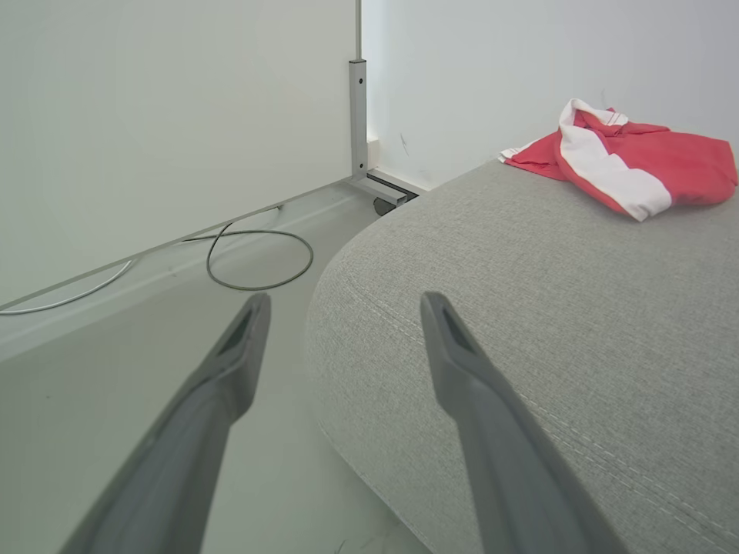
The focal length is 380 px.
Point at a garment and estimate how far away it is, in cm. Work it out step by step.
Pixel: (626, 161)
Edges: (536, 140), (732, 195)
Apparent span = sqrt((732 - 536)^2 + (195 - 140)^2) = 204 px
Physical span ≈ 19.5 cm
Depth = focal length * physical span / apparent span = 380 * 19.5 / 204 = 36.3 cm
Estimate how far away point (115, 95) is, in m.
0.592
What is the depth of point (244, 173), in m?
0.815
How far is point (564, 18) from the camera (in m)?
0.635
